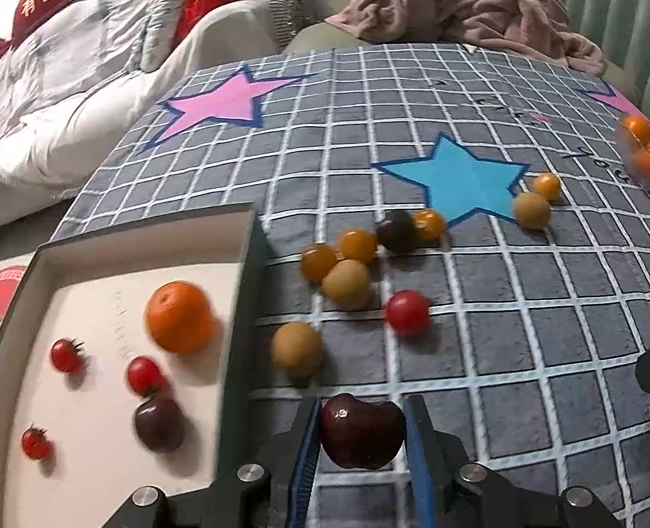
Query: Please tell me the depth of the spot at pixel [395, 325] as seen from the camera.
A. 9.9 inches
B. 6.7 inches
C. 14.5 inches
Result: B
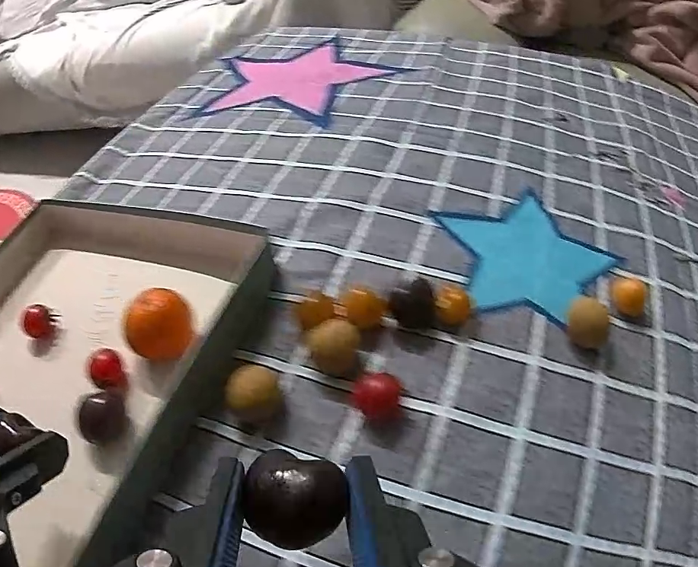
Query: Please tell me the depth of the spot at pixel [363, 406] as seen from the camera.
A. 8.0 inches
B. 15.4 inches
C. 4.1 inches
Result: A
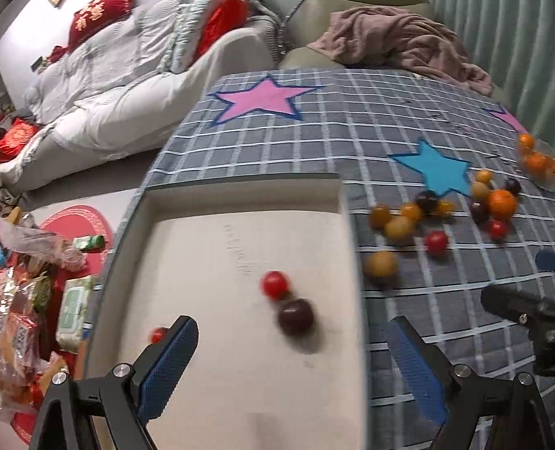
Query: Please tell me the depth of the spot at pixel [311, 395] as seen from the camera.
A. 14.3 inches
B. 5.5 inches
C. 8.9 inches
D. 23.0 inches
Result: B
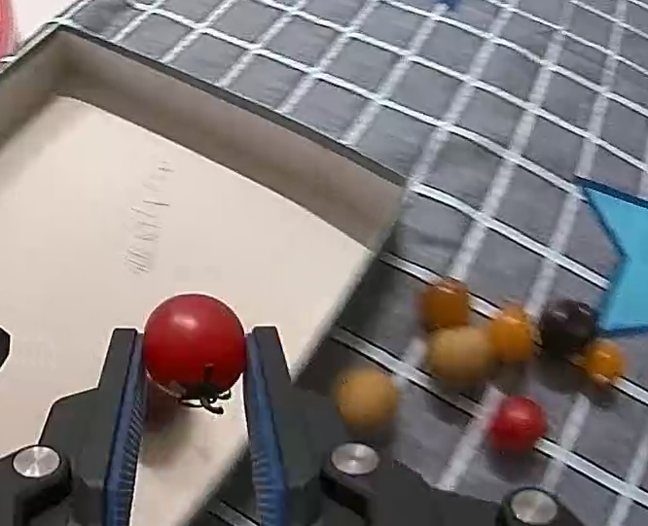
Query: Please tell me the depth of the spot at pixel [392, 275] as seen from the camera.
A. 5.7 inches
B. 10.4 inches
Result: B
